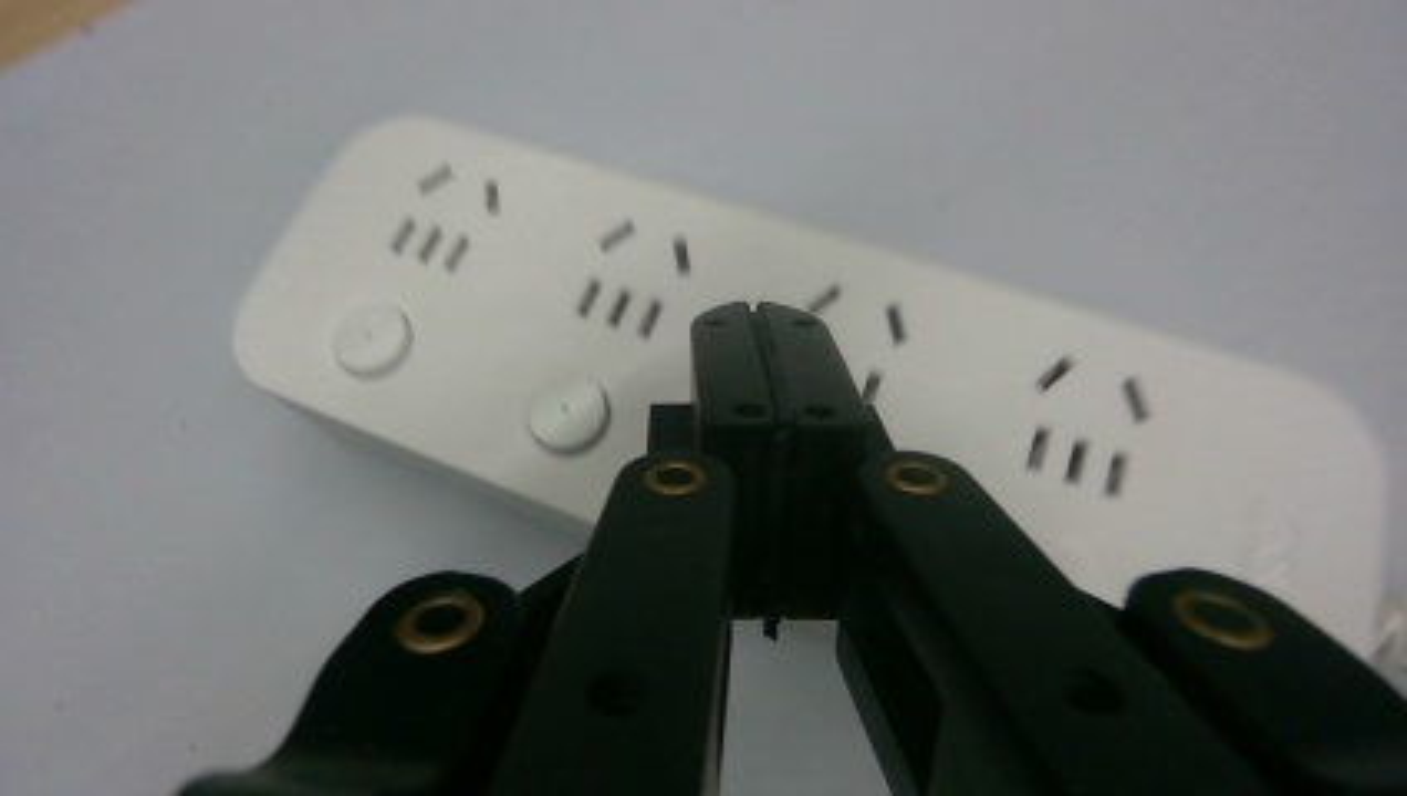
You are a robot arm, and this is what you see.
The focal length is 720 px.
object width the round button near 569,406 ... 14 mm
